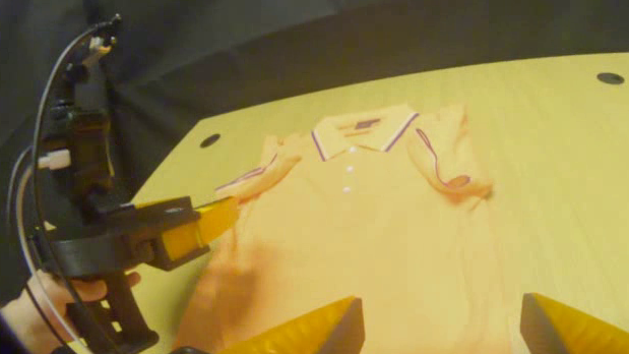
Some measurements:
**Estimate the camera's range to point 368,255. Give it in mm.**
Point 368,255 sits about 312 millimetres away.

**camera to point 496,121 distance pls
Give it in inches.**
It's roughly 15.9 inches from the lens.

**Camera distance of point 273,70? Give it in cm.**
Roughly 74.3 centimetres from the viewpoint.

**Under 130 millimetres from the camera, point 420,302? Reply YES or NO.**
NO.

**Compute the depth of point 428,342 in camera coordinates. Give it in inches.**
That's 8.5 inches.

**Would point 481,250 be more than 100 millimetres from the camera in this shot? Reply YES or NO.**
YES.

